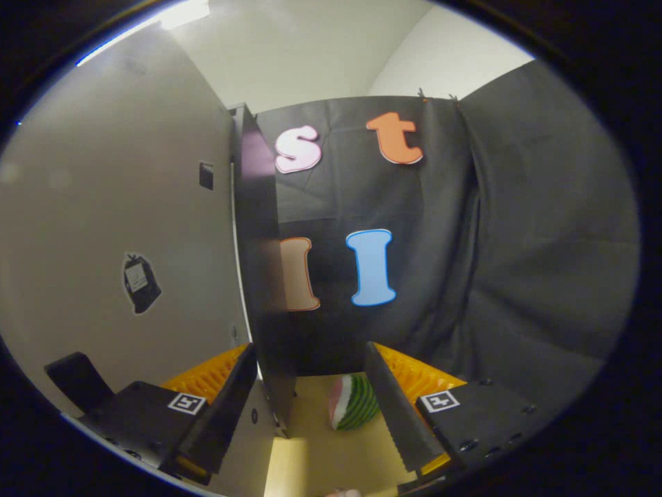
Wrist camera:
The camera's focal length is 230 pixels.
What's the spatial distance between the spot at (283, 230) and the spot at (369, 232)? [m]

About 0.308 m apart.

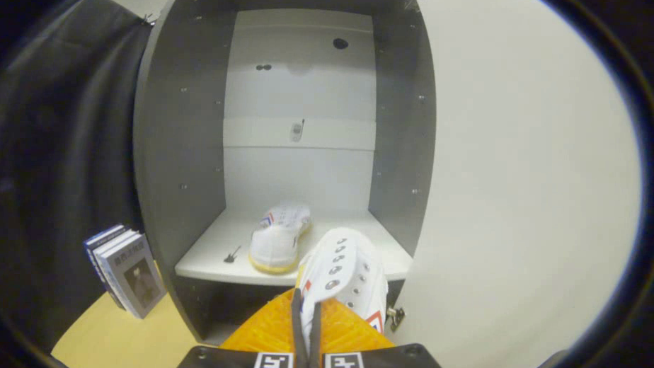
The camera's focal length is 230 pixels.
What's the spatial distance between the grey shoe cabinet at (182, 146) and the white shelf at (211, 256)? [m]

About 0.189 m apart.

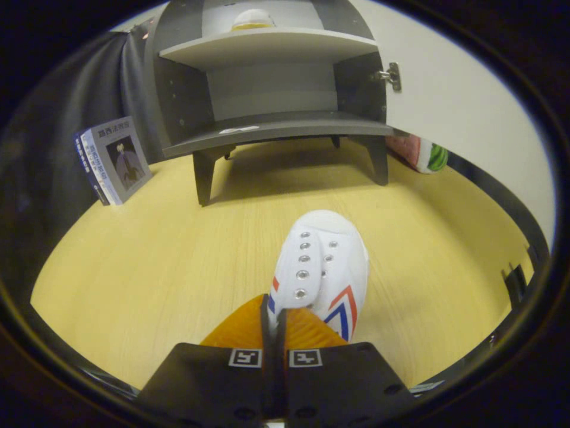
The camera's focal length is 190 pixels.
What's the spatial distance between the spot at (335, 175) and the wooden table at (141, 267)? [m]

About 0.385 m apart.

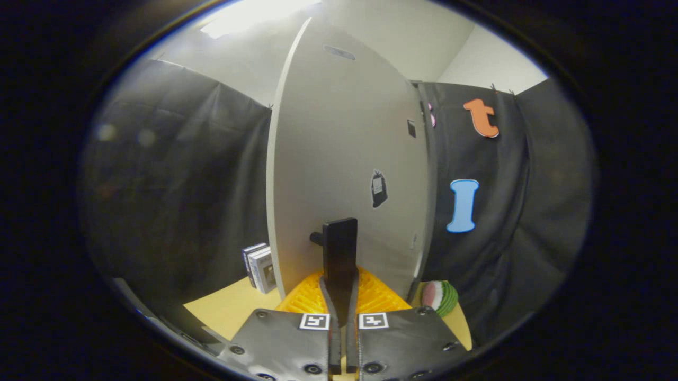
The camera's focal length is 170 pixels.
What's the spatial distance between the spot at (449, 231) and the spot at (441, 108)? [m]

About 0.676 m apart.

